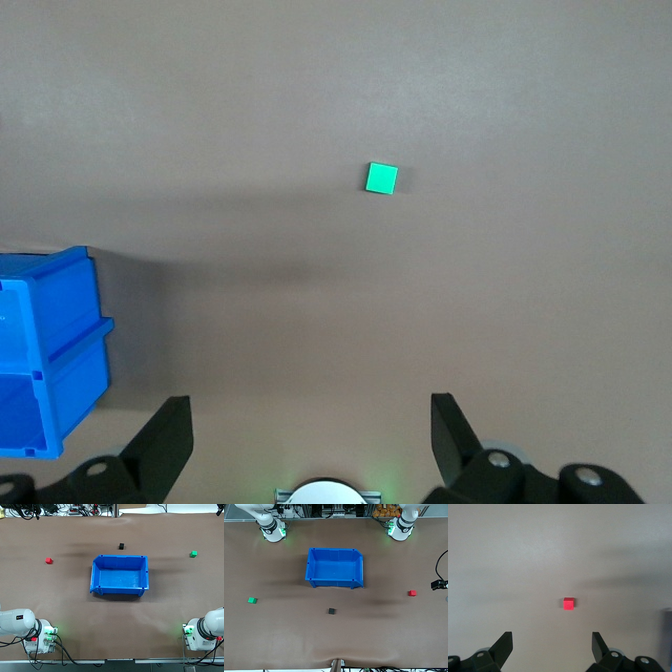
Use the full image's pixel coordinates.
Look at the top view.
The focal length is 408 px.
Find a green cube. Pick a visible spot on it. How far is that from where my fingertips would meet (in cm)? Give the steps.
Where the fingertips would meet: at (312, 401), depth ≈ 16.4 cm
Green cube: at (382, 178), depth ≈ 52.2 cm
Forward = object depth - fingertip depth = 52.2 - 16.4 = 35.8 cm
Right of the fingertips ≈ 6.7 cm
Down from the fingertips ≈ -15.6 cm
Distance = sqrt(forward^2 + right^2 + down^2) = sqrt(35.8^2 + 6.7^2 + (-15.6)^2) = 39.6 cm
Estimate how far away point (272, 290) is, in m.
0.605
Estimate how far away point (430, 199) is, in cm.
55.5
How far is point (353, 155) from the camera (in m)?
0.545
